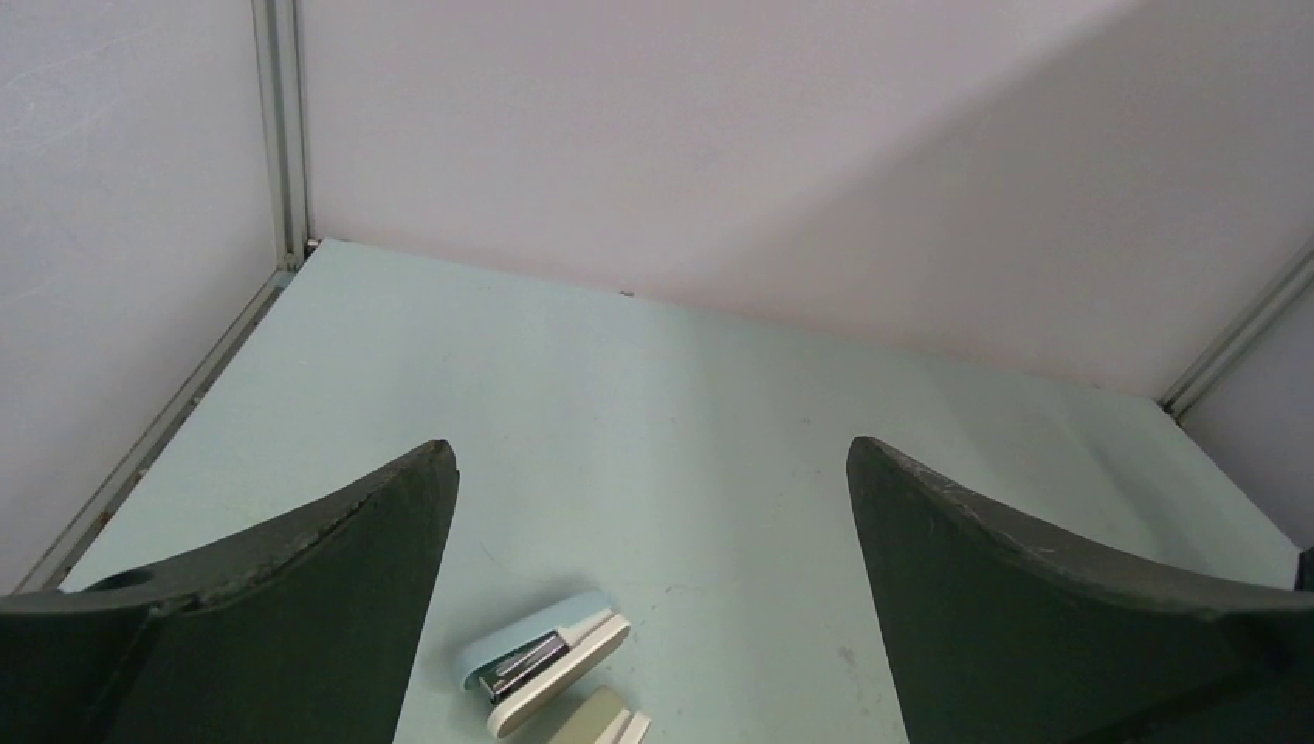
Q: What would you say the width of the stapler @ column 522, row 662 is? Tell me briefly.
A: Roughly 0.048 m.
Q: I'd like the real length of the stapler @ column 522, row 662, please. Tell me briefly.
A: My estimate is 0.094 m.
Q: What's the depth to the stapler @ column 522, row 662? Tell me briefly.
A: Approximately 0.388 m.
